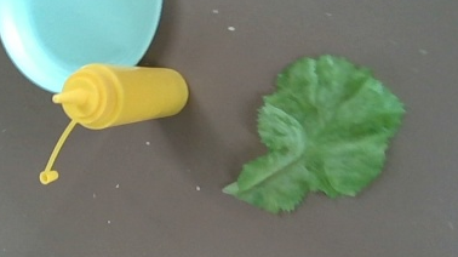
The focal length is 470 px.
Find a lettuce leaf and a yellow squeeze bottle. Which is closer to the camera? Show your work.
Lettuce leaf: at (330, 119), depth: about 40.1 cm
Yellow squeeze bottle: at (103, 96), depth: about 32.0 cm
Comparison: 32.0 < 40.1
Closer: yellow squeeze bottle
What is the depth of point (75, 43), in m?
0.493
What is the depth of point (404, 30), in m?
0.382
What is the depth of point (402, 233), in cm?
39.9
